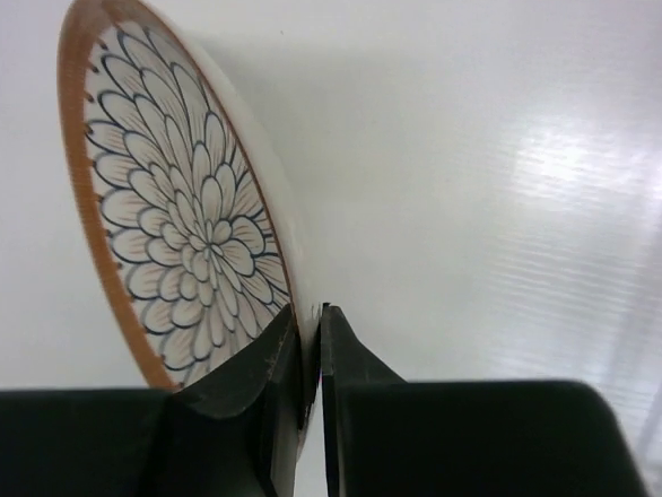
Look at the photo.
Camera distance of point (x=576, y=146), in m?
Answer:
0.191 metres
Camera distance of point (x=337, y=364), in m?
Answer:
0.090 metres
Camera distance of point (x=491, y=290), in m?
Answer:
0.214 metres
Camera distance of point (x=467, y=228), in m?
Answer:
0.207 metres
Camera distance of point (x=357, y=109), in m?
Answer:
0.206 metres
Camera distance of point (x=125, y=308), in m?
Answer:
0.203 metres
